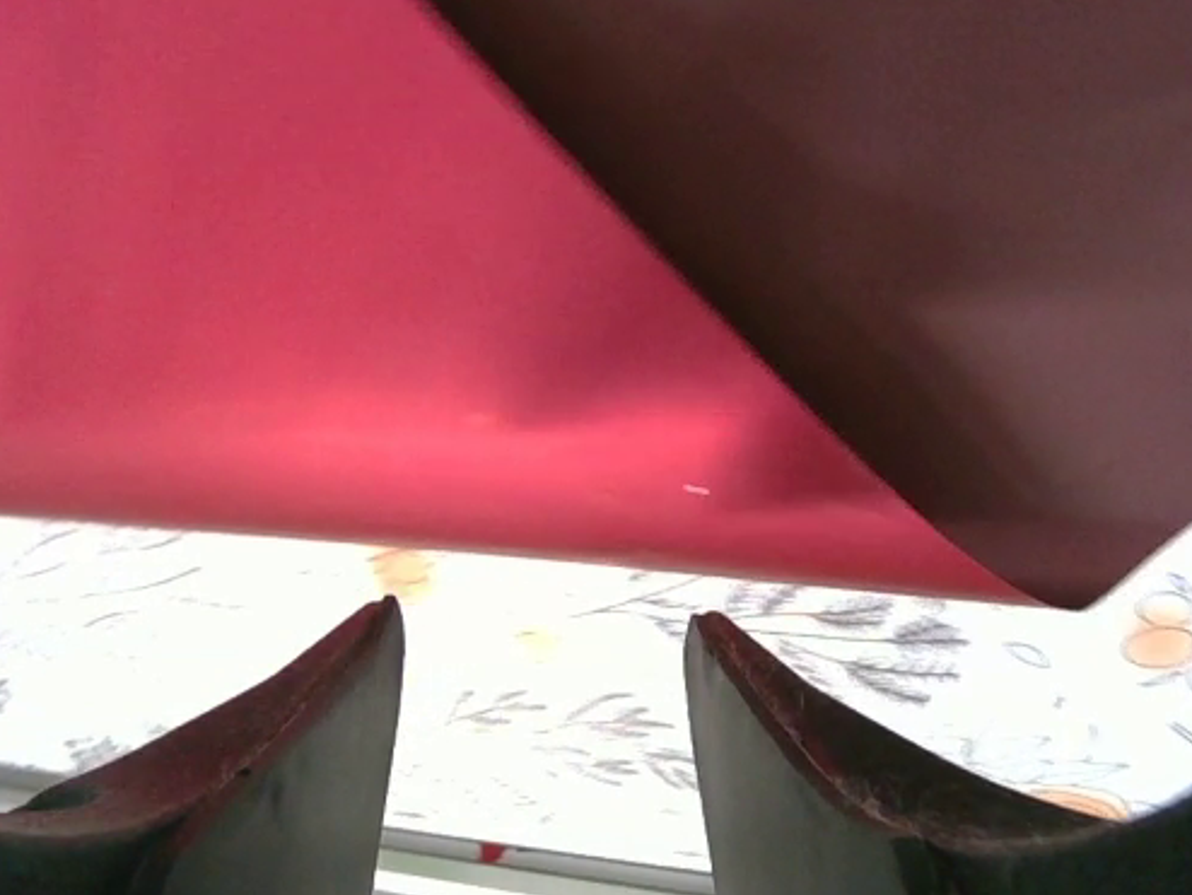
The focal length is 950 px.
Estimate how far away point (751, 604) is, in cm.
21.5
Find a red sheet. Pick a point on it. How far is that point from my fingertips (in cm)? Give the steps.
Where the fingertips would meet: pixel (541, 627), depth ≈ 14.9 cm
Red sheet: pixel (170, 230), depth ≈ 18.9 cm
Ahead = object depth − fingertip depth = 18.9 − 14.9 = 4.0 cm
Right of the fingertips ≈ -7.5 cm
Down from the fingertips ≈ -7.4 cm
Distance = √(ahead² + right² + down²) = √(4.0² + (-7.5)² + (-7.4)²) = 11.3 cm
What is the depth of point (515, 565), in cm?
23.0
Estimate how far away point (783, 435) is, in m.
0.180
